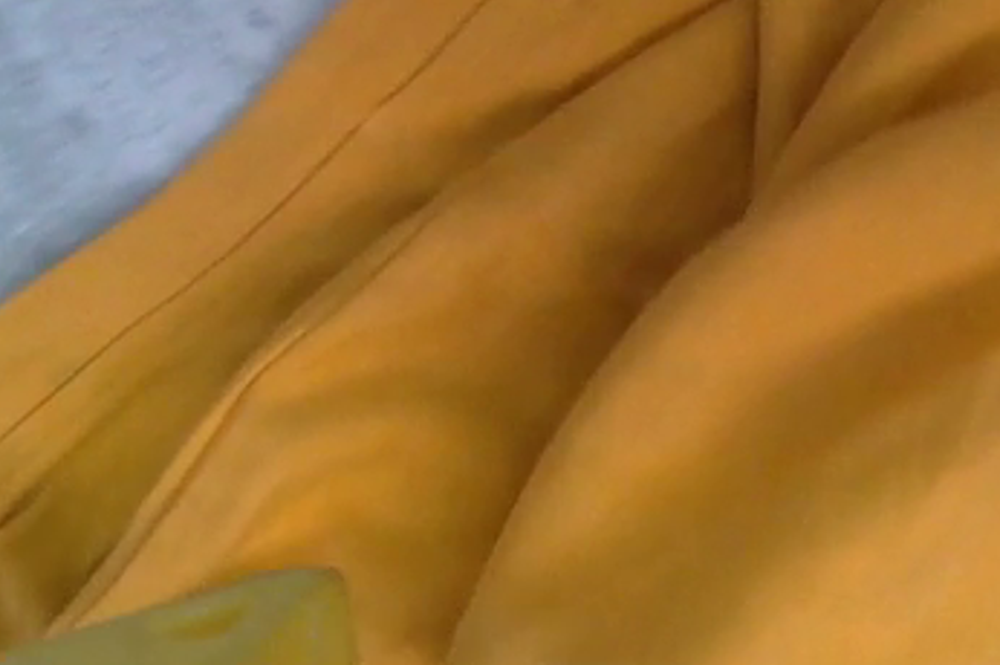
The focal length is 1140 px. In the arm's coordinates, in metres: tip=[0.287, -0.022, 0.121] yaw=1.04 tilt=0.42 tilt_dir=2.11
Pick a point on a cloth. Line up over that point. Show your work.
Cloth: at (952, 119)
Going straight down, the gripper lands at: (584, 419)
Error right in the image ≈ 0.054 m
Error up in the image ≈ 0.041 m
Image right, in the arm's axes = (cos(yaw), sin(yaw)) = (cos(1.04), sin(1.04)) = (0.506, 0.862)
Image up, in the arm's axes = (-sin(yaw), cos(yaw)) = (-0.862, 0.506)
Move = error right × image right + error up × image up = 0.054 × (0.506, 0.862) + 0.041 × (-0.862, 0.506) = (-0.008, 0.067) m
New position = tip + move = (0.287, -0.022) + (-0.008, 0.067) = (0.279, 0.045) m
Length of the move = √((-0.008)² + 0.067²) = 0.067 m
Lined up already (within 0.02 m)? 0.067 ≥ 0.02, so no
